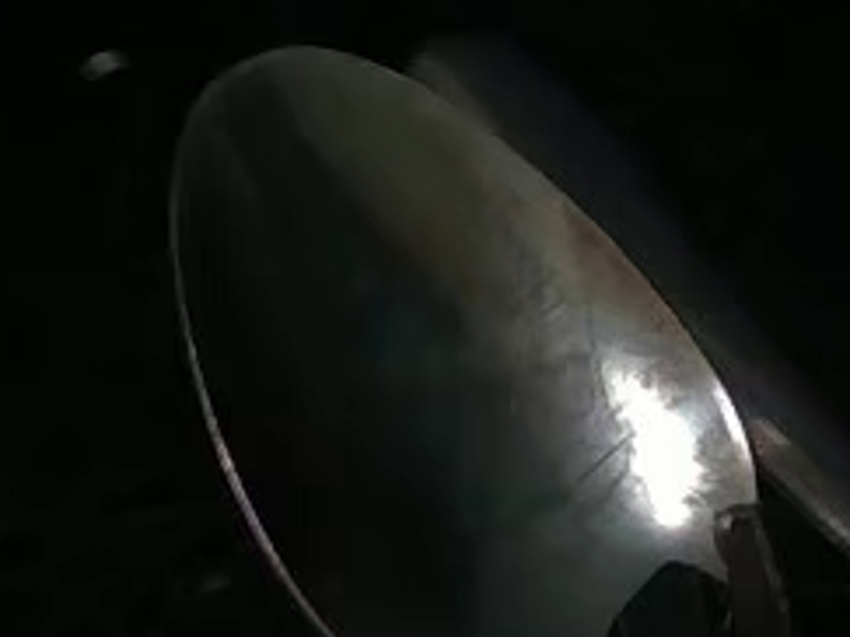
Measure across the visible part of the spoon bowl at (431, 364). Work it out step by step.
Physical size ≈ 3.9 cm
Edges: (256, 541), (582, 214)
Size in the image = sqrt((582 - 256)^2 + (541 - 214)^2) = 462 px
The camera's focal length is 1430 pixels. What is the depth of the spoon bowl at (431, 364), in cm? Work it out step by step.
Distance = focal length * physical size / size in the image = 1430 * 3.9 / 462 = 12.1 cm
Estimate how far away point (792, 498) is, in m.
0.11
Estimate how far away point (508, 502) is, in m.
0.12
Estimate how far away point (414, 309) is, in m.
0.12
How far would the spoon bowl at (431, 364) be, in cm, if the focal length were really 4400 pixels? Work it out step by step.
Distance = focal length * physical size / size in the image = 4400 * 3.9 / 462 = 37.1 cm
